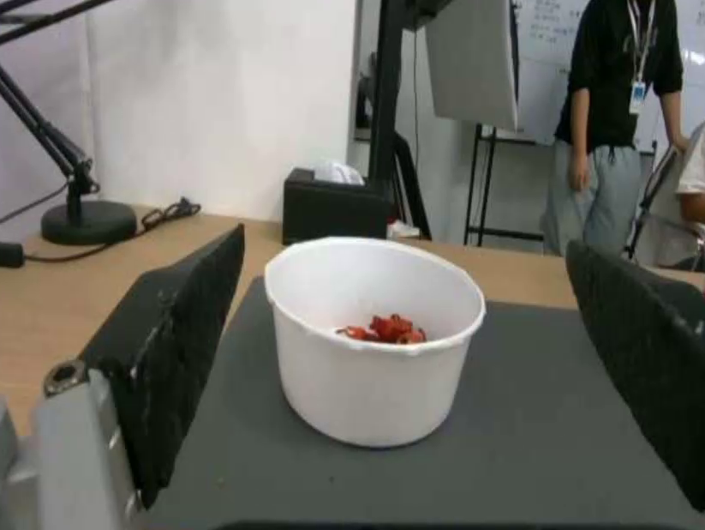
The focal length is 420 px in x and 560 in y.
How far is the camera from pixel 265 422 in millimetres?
407

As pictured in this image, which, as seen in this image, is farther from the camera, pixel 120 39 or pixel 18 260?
pixel 120 39

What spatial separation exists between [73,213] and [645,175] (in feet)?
8.791

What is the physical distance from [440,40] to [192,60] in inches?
53.74

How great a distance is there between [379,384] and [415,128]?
269.6 centimetres

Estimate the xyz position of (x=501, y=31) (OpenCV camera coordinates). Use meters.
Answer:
(0.607, -0.712, 1.638)

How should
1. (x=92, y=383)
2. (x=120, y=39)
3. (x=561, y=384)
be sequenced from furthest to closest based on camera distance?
1. (x=120, y=39)
2. (x=561, y=384)
3. (x=92, y=383)

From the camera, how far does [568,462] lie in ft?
1.273

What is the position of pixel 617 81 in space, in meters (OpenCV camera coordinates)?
(1.340, -0.698, 2.010)

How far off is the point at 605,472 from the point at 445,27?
5.738 ft

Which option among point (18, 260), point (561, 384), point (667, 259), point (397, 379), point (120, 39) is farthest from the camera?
point (667, 259)

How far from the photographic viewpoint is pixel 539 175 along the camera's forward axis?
2956 mm

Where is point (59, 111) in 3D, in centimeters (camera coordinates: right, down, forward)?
(-58.8, -23.1, 84.9)

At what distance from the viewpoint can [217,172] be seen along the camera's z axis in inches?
35.30

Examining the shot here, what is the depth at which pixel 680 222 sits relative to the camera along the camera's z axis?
187.1 centimetres

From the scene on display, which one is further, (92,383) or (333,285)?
(333,285)

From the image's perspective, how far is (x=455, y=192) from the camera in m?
3.031

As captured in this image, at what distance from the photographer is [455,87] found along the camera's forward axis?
1940 millimetres

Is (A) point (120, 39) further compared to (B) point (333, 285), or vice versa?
(A) point (120, 39)

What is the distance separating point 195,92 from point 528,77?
245.4 centimetres

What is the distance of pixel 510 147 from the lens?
9.570 feet

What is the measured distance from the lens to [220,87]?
2.806 ft

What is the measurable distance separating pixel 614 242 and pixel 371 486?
235.4 cm
